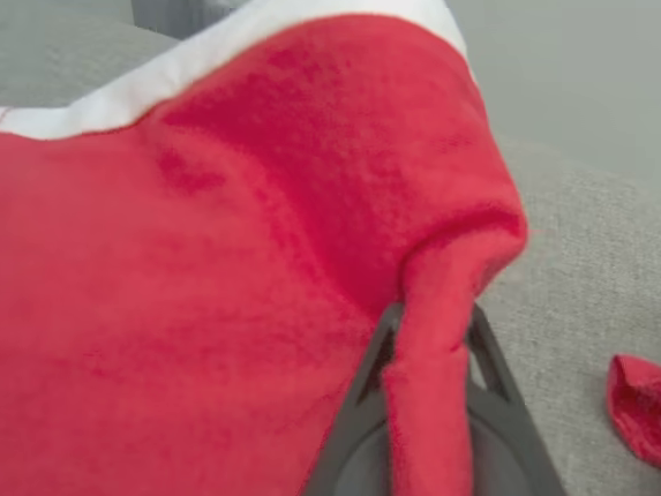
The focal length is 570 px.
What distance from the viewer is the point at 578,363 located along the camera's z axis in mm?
190

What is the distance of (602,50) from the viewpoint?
48.2 centimetres

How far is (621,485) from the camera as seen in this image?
16.2cm

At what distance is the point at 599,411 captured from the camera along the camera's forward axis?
7.02 inches

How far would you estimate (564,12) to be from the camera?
1.549ft

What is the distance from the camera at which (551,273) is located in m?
0.219

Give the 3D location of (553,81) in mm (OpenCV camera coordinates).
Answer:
(206, -156, 516)

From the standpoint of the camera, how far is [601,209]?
255 mm

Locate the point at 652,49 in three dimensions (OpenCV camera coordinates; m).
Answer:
(0.278, -0.174, 0.469)

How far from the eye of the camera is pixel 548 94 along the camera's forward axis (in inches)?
20.69

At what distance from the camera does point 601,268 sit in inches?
8.86
